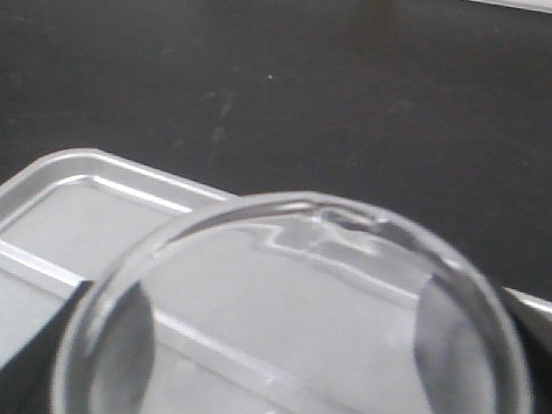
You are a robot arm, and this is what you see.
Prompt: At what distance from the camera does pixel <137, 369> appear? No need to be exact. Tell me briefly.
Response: Depth: 4 inches.

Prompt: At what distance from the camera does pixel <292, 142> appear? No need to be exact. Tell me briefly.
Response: Depth: 10 inches.

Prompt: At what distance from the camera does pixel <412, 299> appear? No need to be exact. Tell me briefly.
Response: Depth: 8 inches.

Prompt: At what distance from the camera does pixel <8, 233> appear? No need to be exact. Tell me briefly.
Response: Depth: 8 inches.

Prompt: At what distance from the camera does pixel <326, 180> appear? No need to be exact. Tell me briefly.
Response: Depth: 9 inches.

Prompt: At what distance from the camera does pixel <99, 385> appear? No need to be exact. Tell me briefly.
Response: Depth: 4 inches.

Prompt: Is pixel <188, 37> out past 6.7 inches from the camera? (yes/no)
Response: yes

